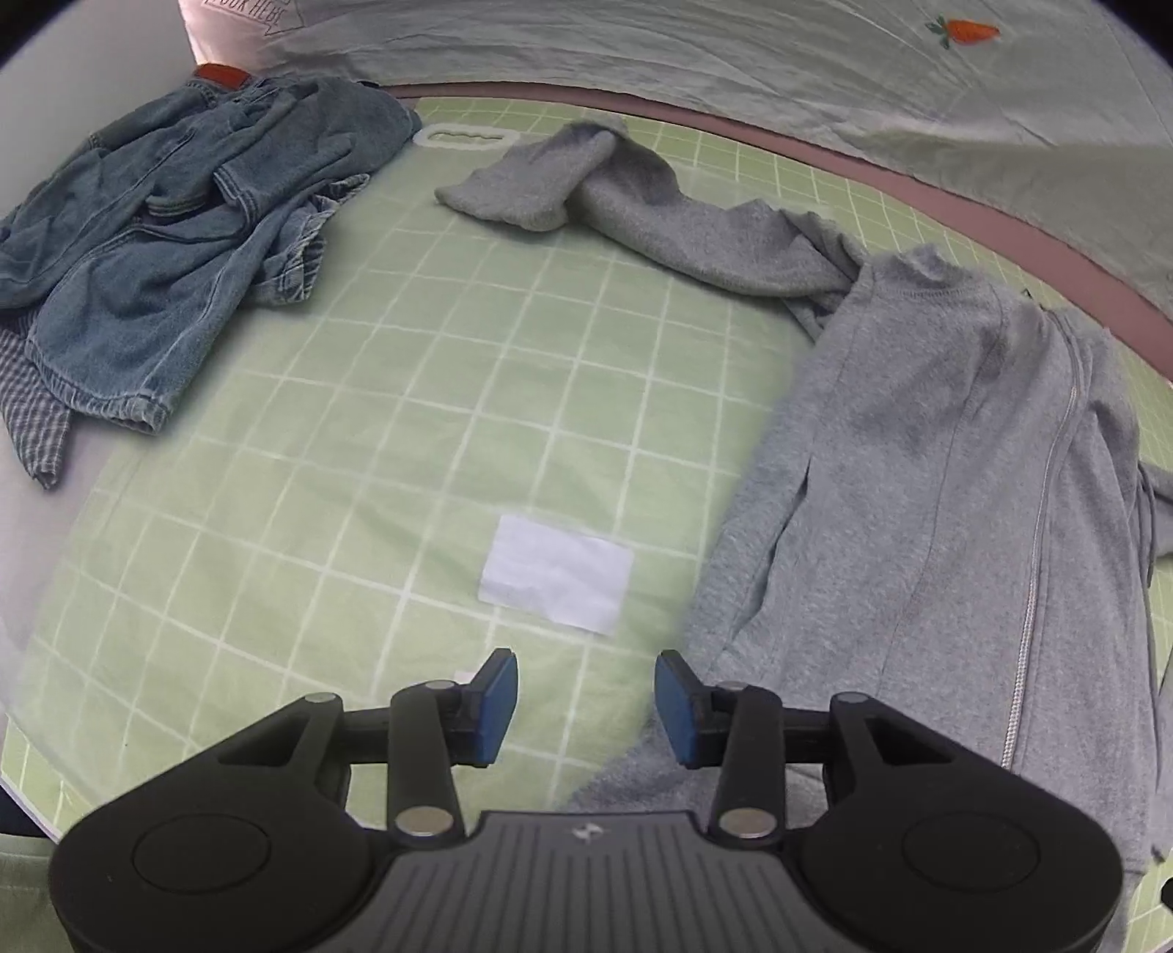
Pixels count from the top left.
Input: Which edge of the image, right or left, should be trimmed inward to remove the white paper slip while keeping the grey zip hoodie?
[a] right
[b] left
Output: [b] left
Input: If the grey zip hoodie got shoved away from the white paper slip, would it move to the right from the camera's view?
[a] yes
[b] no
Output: [a] yes
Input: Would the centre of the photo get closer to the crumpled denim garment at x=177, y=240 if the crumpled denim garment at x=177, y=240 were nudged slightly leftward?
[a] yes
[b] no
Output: [b] no
